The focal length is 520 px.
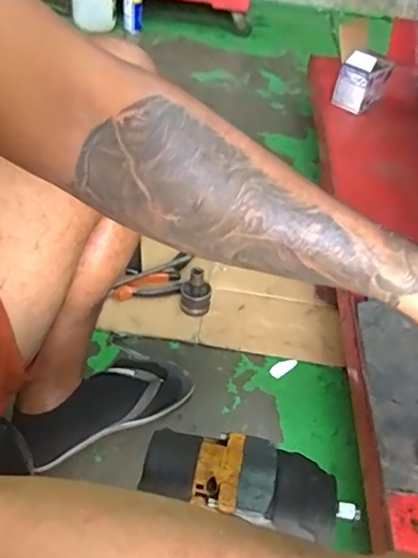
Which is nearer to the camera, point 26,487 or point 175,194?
point 26,487

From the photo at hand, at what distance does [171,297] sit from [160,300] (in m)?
0.019

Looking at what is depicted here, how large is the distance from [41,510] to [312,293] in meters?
0.758

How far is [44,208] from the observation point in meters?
0.465

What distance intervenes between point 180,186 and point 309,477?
0.793ft

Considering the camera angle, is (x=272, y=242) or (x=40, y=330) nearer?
(x=272, y=242)

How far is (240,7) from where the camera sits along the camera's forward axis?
6.670ft

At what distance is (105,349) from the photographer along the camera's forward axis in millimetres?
817

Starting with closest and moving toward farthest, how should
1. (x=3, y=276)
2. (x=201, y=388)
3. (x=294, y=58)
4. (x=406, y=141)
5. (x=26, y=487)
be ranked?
1. (x=26, y=487)
2. (x=3, y=276)
3. (x=201, y=388)
4. (x=406, y=141)
5. (x=294, y=58)

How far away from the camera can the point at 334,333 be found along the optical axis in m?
0.884

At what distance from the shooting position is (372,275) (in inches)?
13.75

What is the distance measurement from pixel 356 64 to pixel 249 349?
0.764m

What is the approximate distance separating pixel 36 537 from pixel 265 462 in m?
0.213

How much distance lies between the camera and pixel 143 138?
31.5cm

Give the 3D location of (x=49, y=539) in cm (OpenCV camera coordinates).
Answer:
(-7.2, 11.8, 22.5)

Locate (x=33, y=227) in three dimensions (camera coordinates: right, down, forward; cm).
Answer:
(-15.6, -4.4, 46.2)

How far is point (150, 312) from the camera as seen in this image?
2.888 ft

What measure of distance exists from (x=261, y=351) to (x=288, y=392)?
8.4 cm

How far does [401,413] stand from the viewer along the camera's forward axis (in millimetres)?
582

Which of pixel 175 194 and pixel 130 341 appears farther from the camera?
pixel 130 341

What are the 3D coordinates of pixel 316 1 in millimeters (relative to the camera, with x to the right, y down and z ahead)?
(470, -1204, 2367)

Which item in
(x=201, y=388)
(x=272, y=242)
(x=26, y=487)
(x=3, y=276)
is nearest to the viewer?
(x=26, y=487)

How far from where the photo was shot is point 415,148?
1.239 metres
